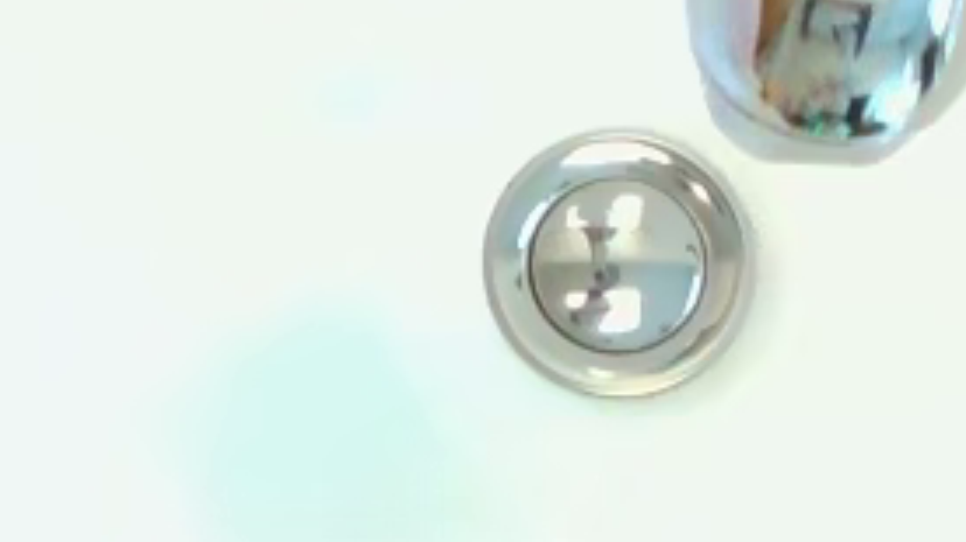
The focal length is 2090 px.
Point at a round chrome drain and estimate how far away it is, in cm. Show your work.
Position in the image: (617, 239)
Endpoints: (488, 265), (750, 265)
Size in the image = 750 - 488 = 262 px
Real size: about 5.9 cm
Distance = focal length * real size / size in the image = 2090 * 5.9 / 262 = 47.1 cm
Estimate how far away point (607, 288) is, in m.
0.478
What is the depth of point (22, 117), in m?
0.505
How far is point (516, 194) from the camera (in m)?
0.487
